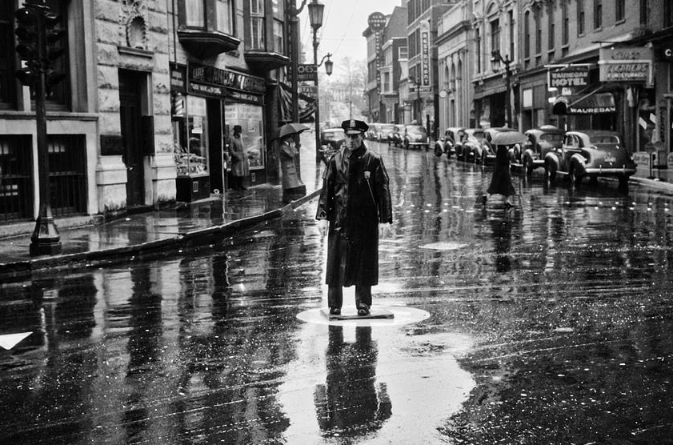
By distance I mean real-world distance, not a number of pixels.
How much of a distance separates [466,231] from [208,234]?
4643mm

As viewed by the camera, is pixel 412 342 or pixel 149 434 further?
pixel 412 342

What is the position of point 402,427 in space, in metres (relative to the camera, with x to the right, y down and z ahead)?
(0.38, 1.18, 5.54)

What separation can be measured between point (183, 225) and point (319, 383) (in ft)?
39.7

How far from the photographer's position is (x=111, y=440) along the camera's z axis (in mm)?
5388

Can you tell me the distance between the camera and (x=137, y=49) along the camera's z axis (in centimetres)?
2102

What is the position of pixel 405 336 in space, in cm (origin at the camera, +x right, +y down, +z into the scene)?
(58, 97, 818)

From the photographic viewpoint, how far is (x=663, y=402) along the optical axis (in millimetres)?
5978

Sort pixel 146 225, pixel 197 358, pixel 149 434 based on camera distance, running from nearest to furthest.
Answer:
1. pixel 149 434
2. pixel 197 358
3. pixel 146 225

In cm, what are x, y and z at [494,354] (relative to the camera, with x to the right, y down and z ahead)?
(120, 101, 737)

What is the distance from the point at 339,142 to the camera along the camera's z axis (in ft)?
183

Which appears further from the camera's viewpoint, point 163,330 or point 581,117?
point 581,117

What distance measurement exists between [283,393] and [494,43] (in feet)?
200

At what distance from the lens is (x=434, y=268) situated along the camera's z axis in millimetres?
12548

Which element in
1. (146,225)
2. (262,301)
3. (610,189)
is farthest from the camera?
(610,189)

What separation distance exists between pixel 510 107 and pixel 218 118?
33856 millimetres

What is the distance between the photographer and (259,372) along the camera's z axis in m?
6.93

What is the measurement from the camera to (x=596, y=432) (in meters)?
5.41

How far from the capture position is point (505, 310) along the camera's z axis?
9284 millimetres

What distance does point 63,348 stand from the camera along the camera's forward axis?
7967mm

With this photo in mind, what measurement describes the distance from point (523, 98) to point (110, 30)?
1624 inches

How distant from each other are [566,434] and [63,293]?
7490 mm

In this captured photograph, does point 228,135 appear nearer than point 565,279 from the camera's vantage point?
No
